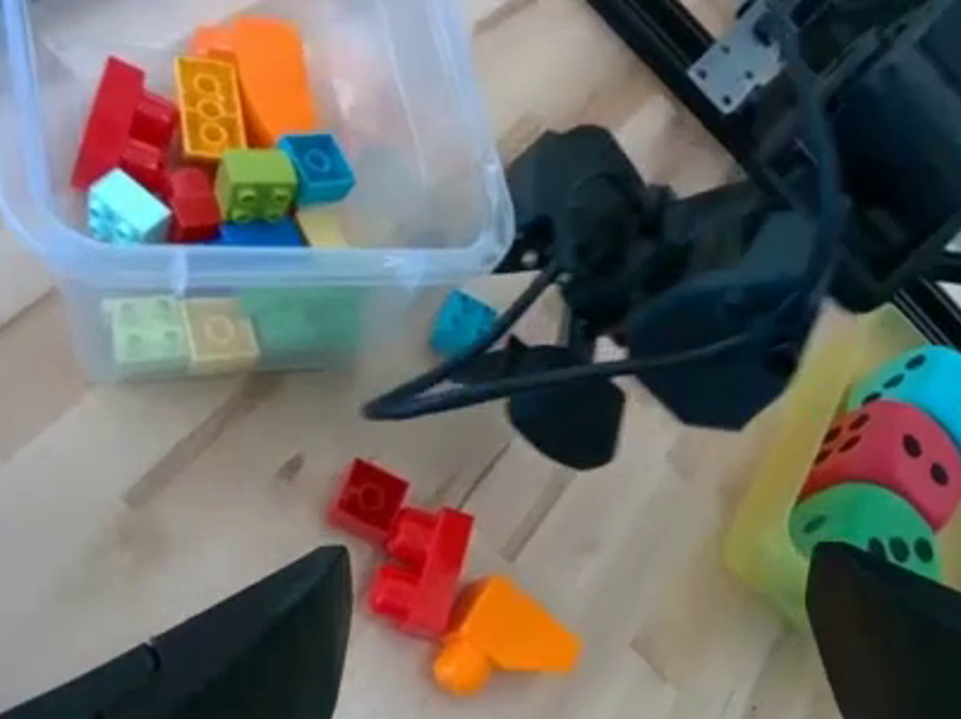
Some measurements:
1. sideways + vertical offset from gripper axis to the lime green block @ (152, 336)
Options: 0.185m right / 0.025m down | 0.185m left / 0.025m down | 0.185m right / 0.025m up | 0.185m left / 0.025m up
0.185m left / 0.025m down
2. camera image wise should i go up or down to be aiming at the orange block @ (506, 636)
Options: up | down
down
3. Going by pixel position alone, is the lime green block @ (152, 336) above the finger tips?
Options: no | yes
yes
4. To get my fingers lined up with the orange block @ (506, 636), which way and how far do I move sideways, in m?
0.016m left
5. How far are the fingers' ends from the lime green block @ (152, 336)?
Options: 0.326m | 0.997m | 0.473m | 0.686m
0.326m
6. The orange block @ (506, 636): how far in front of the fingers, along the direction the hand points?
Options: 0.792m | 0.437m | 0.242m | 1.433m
0.242m
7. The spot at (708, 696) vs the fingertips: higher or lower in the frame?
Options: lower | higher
lower
